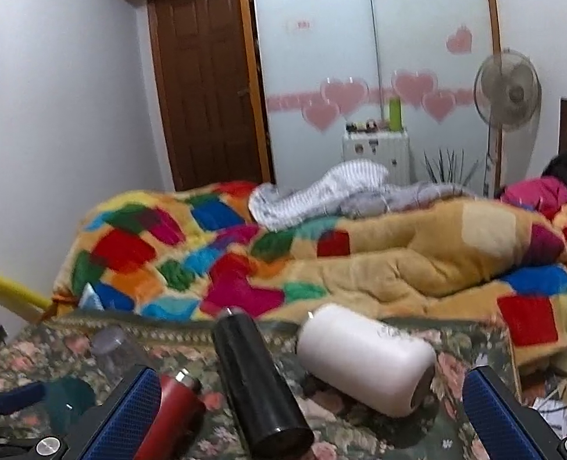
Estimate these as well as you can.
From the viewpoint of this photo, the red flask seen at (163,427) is 11.8 in away.
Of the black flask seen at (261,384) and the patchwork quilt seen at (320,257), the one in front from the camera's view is the black flask.
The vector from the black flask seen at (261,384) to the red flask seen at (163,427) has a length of 4.3 in.
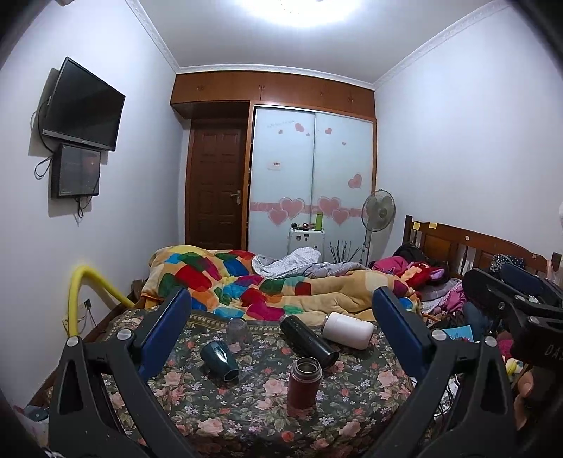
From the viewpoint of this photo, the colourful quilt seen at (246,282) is 42.7 in away.
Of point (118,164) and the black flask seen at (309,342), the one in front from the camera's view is the black flask seen at (309,342).
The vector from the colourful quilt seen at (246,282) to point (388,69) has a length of 102.1 in.
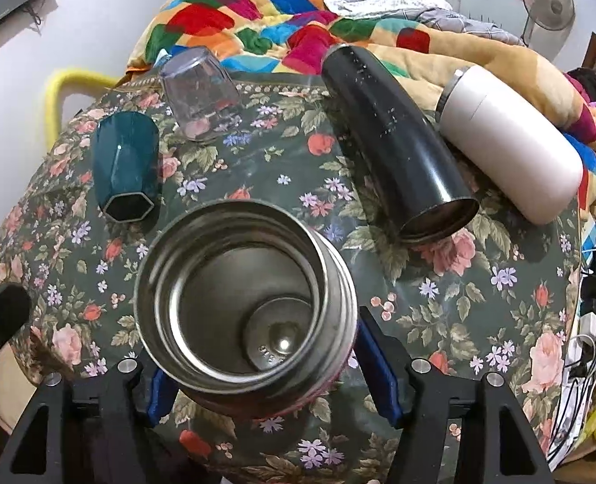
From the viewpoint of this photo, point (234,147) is 9.4 in away.
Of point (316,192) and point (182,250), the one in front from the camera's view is point (182,250).
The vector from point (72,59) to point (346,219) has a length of 56.5 in.
